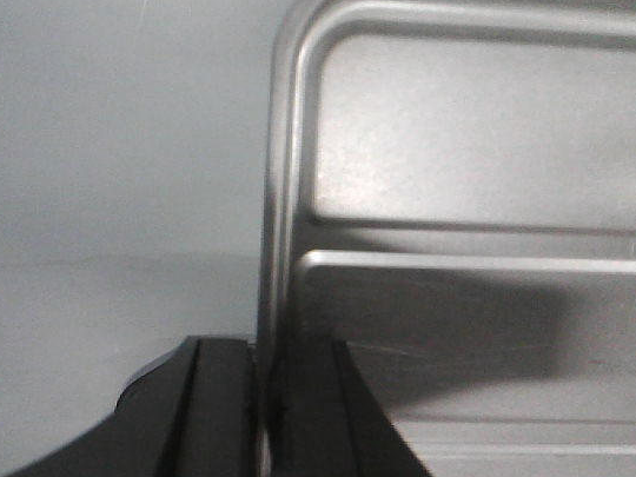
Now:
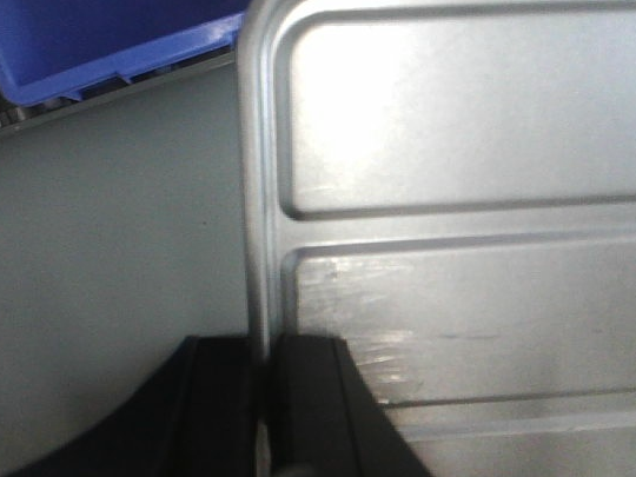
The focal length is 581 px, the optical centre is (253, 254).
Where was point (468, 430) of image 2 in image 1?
[464, 441]
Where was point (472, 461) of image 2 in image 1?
[467, 471]
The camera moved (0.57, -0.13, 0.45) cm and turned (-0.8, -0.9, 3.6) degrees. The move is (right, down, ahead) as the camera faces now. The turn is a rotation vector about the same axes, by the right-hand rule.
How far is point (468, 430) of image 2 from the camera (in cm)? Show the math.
In image 1: (464, 441)
Lens distortion: small
Corrected for the turn = (464, 441) rotated by (0.8, 0.9, -3.6) degrees = (485, 419)
Disparity in x = 485 - 468 = 17 px
Pixels from centre = 485 - 253 = 232 px
Depth = (focal length * move right - pixels from centre * move ahead) / disparity = (581 * 0.57 - 232 * 0.45) / 17 = (331.17 - 104.4) / 17 = 226.77 / 17 = 13.3 cm
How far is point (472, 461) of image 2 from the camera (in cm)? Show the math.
In image 1: (467, 471)
Lens distortion: small
Corrected for the turn = (467, 471) rotated by (0.8, 0.9, -3.6) degrees = (489, 449)
Disparity in x = 489 - 472 = 17 px
Pixels from centre = 489 - 253 = 236 px
Depth = (focal length * move right - pixels from centre * move ahead) / disparity = (581 * 0.57 - 236 * 0.45) / 17 = (331.17 - 106.2) / 17 = 224.97 / 17 = 13.2 cm
